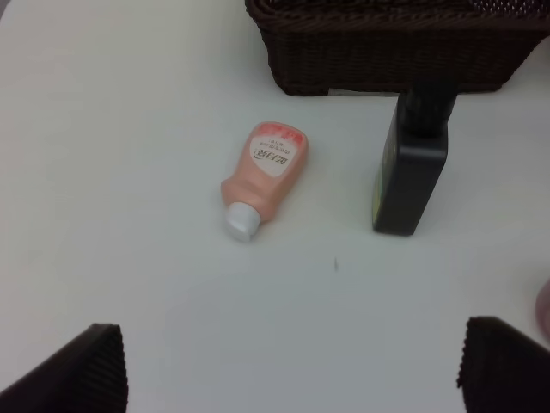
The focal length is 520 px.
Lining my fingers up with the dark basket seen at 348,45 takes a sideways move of 61 mm right.
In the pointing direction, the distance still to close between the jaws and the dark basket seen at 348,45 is 385 mm.
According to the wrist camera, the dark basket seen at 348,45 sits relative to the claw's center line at 28 mm up.
